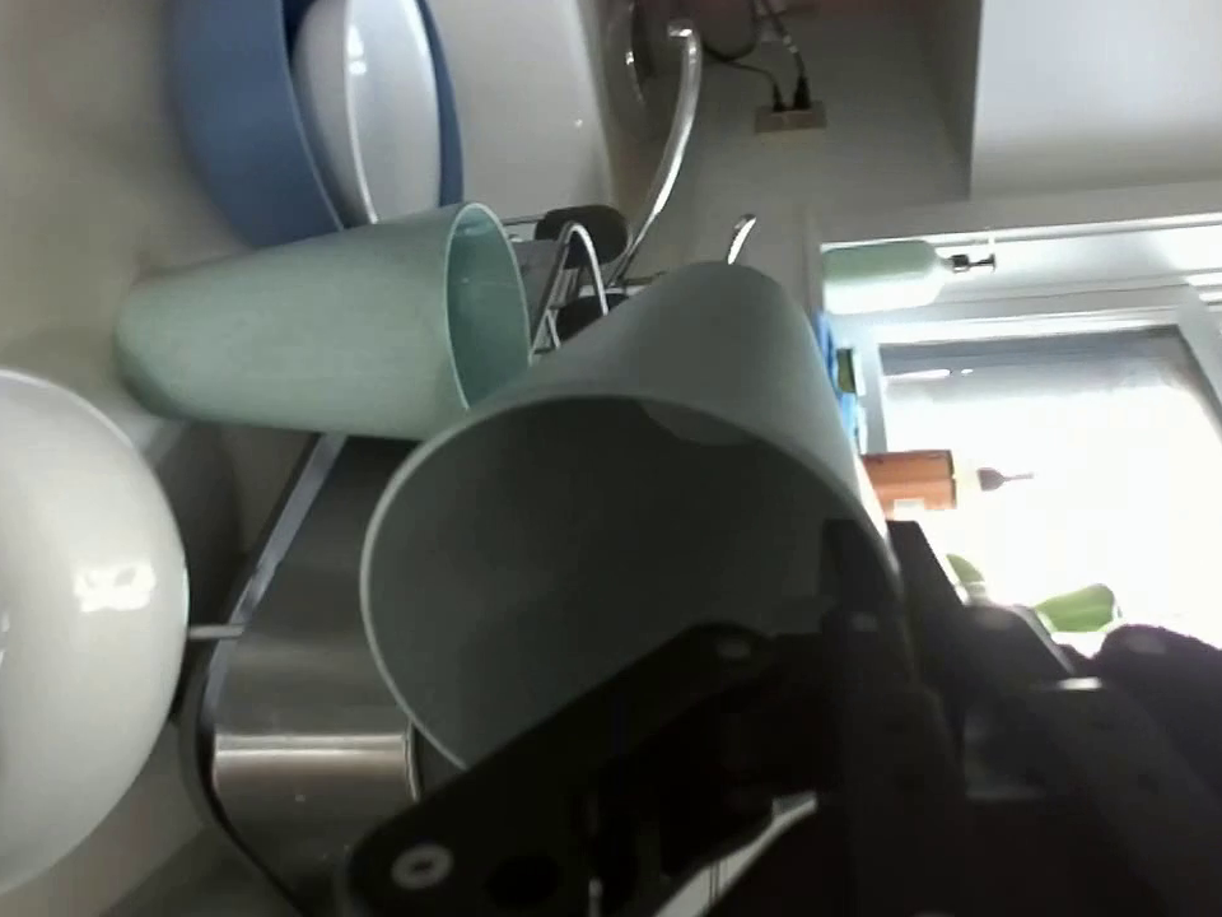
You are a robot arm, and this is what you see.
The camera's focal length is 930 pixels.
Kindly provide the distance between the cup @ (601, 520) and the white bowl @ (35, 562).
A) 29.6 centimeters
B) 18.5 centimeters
B

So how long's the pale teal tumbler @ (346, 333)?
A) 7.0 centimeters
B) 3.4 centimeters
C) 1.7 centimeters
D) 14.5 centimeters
D

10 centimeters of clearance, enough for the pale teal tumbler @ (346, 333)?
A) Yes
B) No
A

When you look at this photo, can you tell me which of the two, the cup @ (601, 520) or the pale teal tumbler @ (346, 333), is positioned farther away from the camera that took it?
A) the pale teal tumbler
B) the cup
A

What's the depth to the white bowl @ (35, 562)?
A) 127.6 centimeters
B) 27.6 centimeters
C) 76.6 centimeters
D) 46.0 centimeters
B

